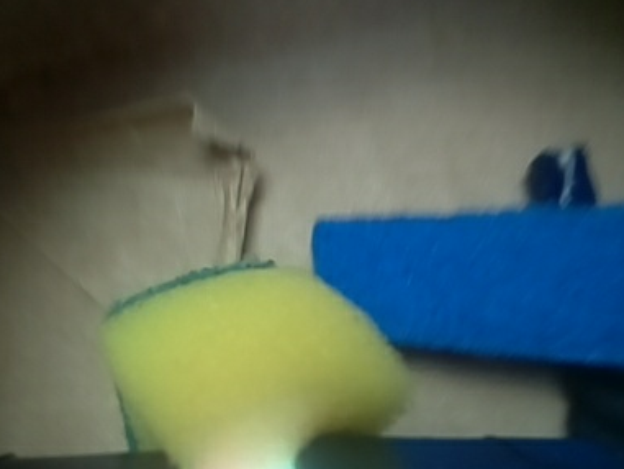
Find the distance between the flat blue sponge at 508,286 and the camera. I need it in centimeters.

11.0 centimeters

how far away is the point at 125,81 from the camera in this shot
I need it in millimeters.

144 millimeters

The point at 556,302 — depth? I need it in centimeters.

10.7 centimeters

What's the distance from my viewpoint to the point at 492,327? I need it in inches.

4.3 inches

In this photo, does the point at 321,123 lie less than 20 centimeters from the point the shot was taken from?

Yes

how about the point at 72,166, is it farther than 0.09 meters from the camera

Yes

